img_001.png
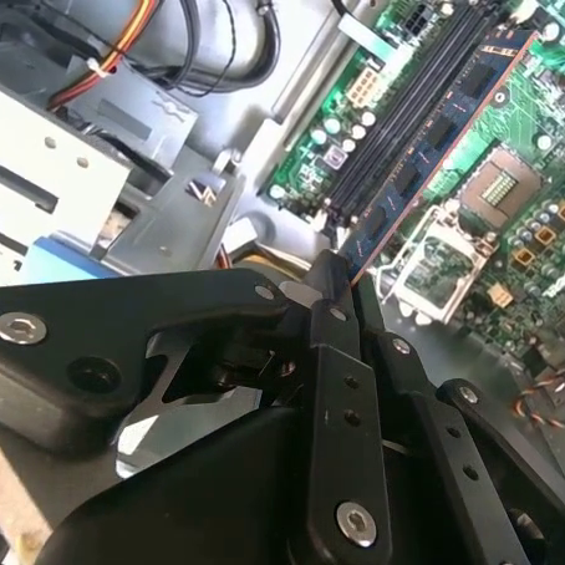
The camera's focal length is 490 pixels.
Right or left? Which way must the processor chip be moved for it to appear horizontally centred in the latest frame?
left

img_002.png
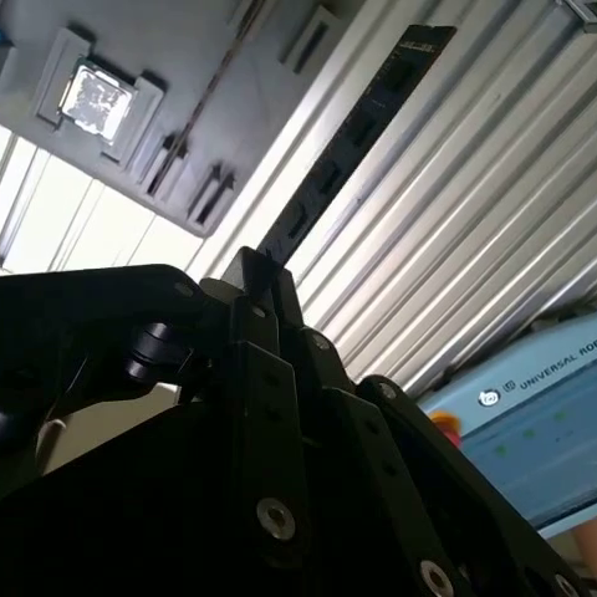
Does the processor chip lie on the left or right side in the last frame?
left

